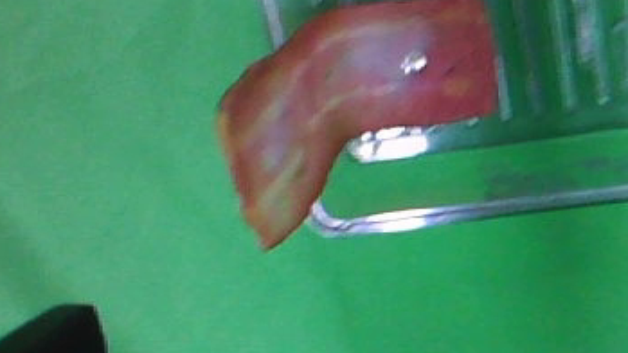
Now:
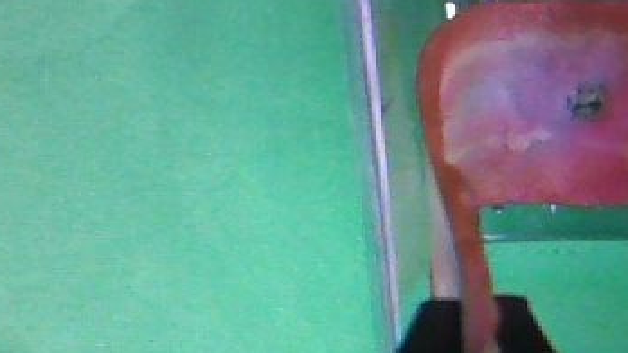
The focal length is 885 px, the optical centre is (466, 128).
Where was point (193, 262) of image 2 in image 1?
[183, 207]
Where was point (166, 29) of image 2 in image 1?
[159, 51]
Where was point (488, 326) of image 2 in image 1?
on the gripper
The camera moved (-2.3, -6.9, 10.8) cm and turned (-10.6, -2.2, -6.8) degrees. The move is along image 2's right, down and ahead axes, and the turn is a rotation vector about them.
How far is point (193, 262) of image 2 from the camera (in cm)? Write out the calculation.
In image 1: (183, 207)
Lens distortion: small
Corrected for the turn = (183, 207) rotated by (10.6, 2.2, 6.8) degrees = (221, 11)
Parallax in y = 11 − 262 = -251 px
Pixels from centre = 11 − 128 = -117 px
Depth = (focal length × move down − pixels from centre × move ahead) ÷ parallax = (885 × (-6.9) − (-117) × 10.8) ÷ (-251) = (-6106.5 − (-1263.6)) ÷ (-251) = -4842.9 ÷ (-251) = 19.3 cm
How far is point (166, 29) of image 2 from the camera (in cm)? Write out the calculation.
In image 1: (159, 51)
Lens distortion: small
Corrected for the turn = (159, 51) rotated by (10.6, 2.2, 6.8) degrees = (207, -152)
Parallax in y = -152 − 29 = -181 px
Pixels from centre = -152 − 128 = -280 px
Depth = (focal length × move down − pixels from centre × move ahead) ÷ parallax = (885 × (-6.9) − (-280) × 10.8) ÷ (-181) = (-6106.5 − (-3024)) ÷ (-181) = -3082.5 ÷ (-181) = 17.0 cm
